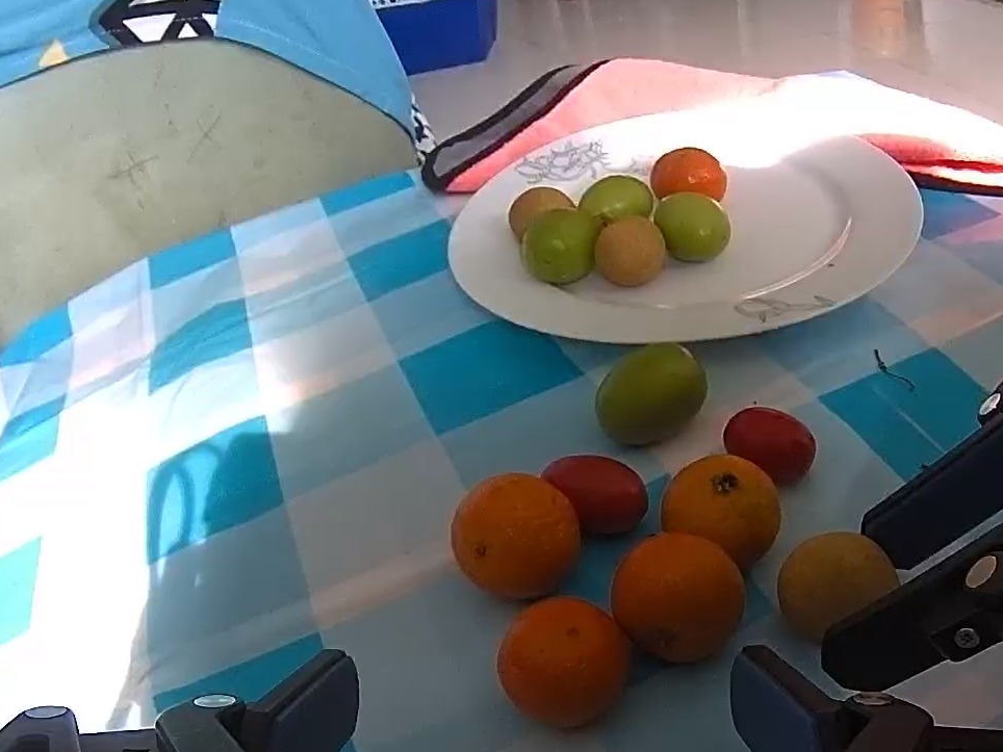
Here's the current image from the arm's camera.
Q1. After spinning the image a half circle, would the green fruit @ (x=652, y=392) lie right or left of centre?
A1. left

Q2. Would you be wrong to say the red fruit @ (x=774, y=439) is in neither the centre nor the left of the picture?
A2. no

